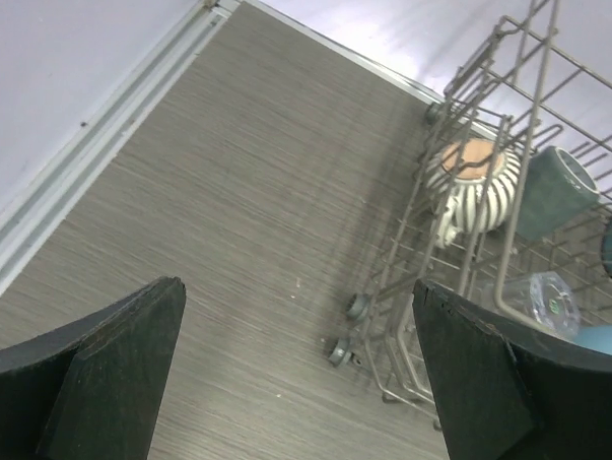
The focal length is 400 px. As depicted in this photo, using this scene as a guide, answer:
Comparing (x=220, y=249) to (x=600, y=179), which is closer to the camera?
(x=220, y=249)

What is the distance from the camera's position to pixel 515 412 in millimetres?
77

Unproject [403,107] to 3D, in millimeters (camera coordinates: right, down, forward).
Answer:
(147, -186, 604)

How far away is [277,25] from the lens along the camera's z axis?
1.951 feet

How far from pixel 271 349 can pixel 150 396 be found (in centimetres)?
29.3

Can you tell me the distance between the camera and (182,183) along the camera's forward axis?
44.4cm

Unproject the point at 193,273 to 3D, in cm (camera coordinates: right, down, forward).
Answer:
(-11.6, 4.5, 40.7)

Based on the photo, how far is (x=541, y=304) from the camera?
35.3 centimetres

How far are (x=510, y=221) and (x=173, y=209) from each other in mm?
325

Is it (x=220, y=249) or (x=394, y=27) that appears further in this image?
(x=394, y=27)

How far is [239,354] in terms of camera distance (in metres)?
0.389

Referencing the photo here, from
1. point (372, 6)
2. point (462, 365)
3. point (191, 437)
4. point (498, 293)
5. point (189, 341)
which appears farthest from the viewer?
point (372, 6)

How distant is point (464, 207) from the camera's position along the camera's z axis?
0.404 meters

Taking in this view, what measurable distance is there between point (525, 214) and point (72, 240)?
1.622 ft

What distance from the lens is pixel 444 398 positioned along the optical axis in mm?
117

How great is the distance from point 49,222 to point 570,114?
68.9 centimetres

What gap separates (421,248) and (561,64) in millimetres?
313

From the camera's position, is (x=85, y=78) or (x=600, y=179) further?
(x=600, y=179)

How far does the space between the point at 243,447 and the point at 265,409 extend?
3.7cm

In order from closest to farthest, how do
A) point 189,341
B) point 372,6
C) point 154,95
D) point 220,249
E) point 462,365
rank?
point 462,365, point 189,341, point 220,249, point 154,95, point 372,6

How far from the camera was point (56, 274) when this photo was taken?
36.8 centimetres

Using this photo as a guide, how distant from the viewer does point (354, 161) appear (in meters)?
0.532

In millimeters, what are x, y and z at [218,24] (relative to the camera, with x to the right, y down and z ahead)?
(-122, -287, 558)
